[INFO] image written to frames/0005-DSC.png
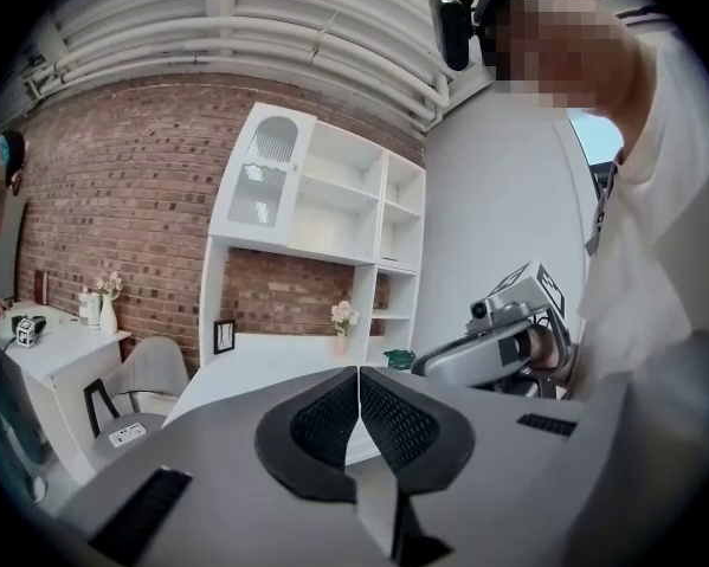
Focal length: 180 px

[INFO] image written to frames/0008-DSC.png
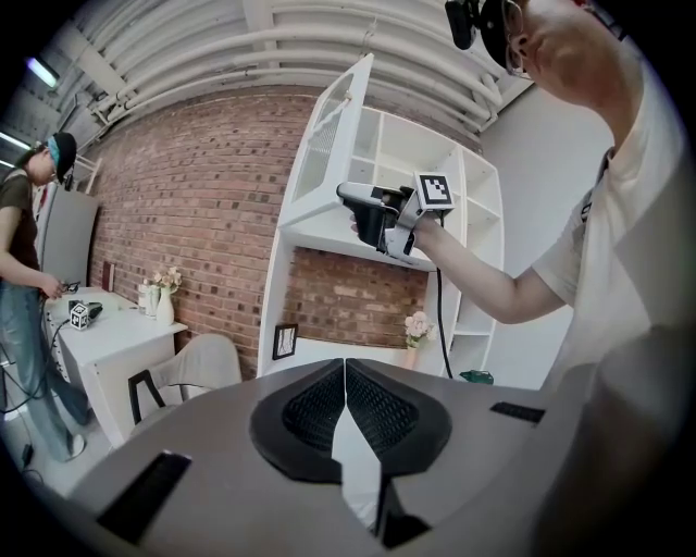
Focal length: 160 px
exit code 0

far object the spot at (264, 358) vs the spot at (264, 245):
spot at (264, 245)
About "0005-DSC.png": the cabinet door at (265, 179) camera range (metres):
0.610
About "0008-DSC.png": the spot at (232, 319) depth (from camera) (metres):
0.757
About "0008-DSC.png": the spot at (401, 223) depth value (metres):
0.243
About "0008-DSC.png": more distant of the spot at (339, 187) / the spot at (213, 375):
spot at (213, 375)
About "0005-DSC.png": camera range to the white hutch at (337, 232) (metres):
1.003
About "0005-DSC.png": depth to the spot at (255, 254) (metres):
0.889
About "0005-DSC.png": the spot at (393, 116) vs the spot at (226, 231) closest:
spot at (226, 231)
